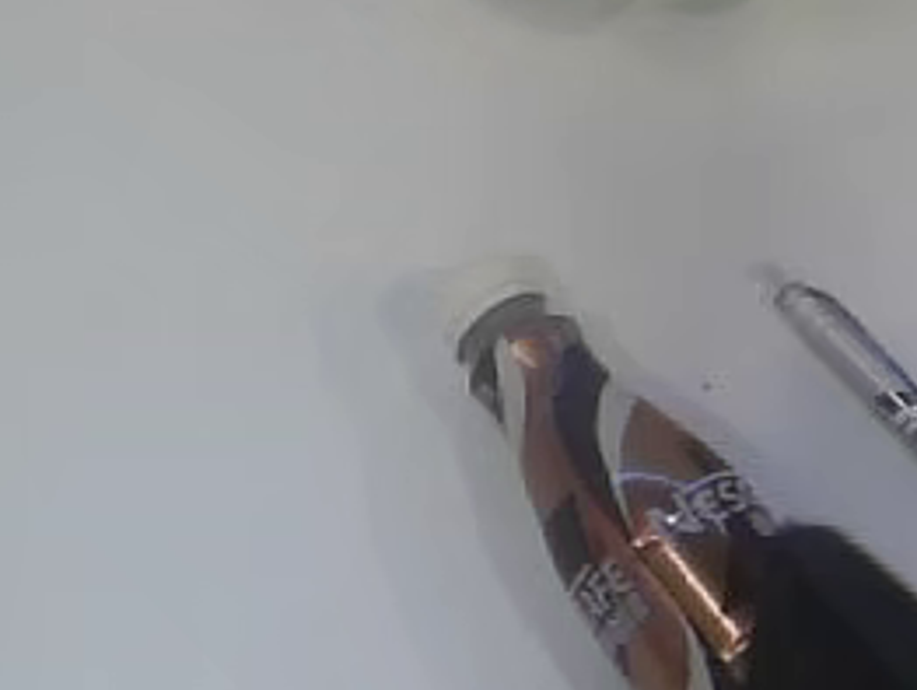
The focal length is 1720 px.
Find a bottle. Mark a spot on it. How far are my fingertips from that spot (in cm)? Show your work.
Where the fingertips would meet: pixel (341, 654), depth ≈ 12.0 cm
Bottle: pixel (645, 516), depth ≈ 45.7 cm
Forward = object depth − fingertip depth = 45.7 − 12.0 = 33.7 cm
Right of the fingertips ≈ 8.7 cm
Down from the fingertips ≈ 5.2 cm
Distance = √(forward² + right² + down²) = √(33.7² + 8.7² + 5.2²) = 35.2 cm
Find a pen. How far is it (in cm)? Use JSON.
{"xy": [824, 323], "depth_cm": 53.0}
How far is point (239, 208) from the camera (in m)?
0.571
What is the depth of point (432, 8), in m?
0.605
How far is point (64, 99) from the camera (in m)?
0.597
